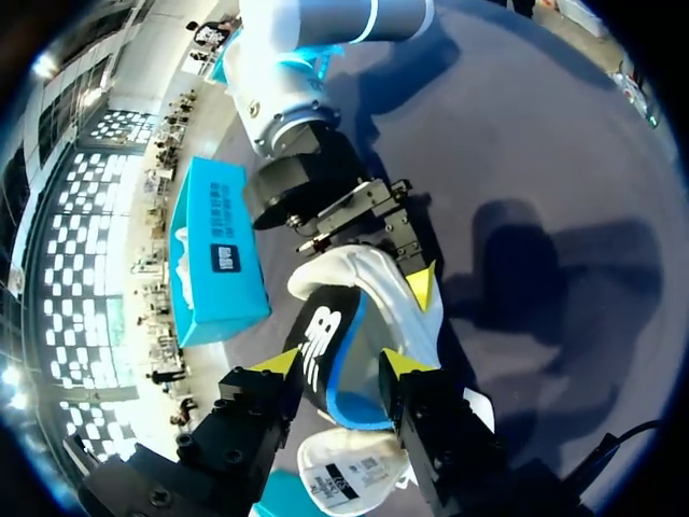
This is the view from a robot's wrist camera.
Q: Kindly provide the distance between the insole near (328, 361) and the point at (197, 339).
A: ~434 millimetres
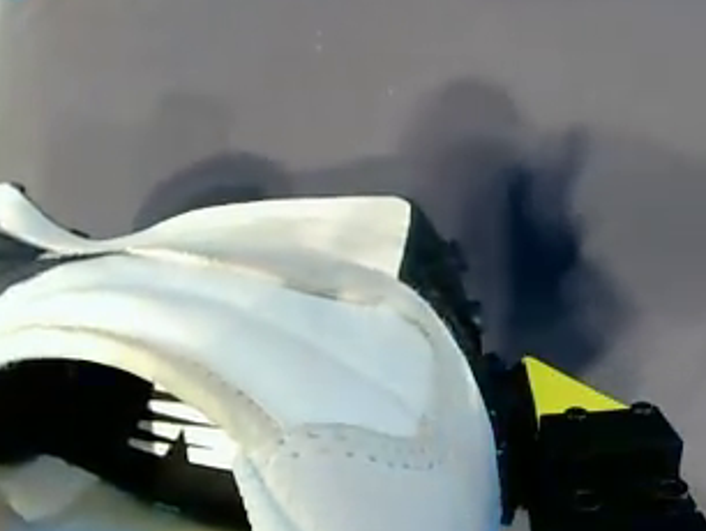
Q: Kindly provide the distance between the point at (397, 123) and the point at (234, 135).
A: ~134 millimetres
